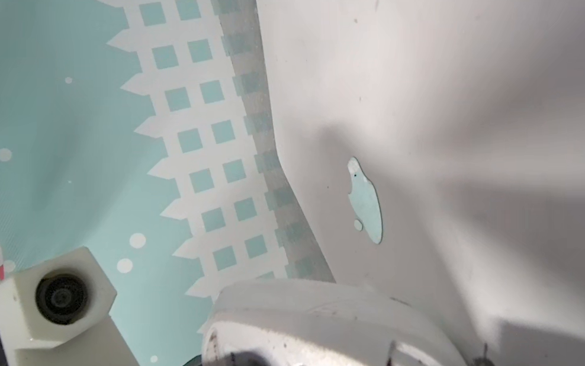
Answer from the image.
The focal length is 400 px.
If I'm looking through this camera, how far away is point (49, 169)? 614 mm
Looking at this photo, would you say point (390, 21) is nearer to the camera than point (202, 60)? Yes
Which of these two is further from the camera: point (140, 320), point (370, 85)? Point (140, 320)
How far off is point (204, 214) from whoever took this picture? 652 mm
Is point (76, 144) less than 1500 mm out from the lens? Yes
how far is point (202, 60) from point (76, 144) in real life 204 mm
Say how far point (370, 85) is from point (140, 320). 608 mm
